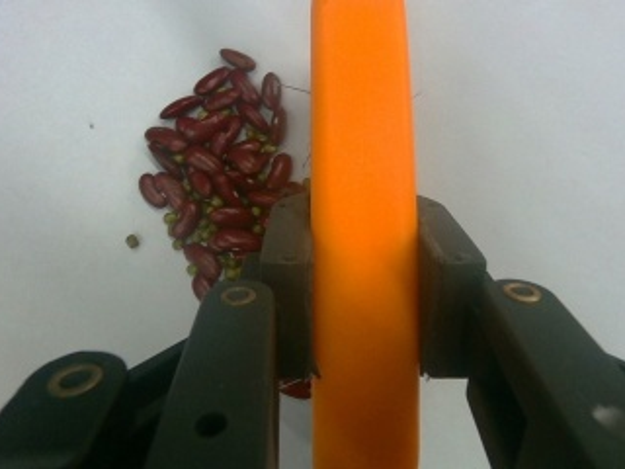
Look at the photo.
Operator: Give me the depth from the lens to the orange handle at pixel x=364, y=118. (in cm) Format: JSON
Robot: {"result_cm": 8.1}
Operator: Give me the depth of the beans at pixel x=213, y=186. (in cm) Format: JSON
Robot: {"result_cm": 15.8}
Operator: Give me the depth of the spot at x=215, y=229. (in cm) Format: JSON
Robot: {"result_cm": 15.7}
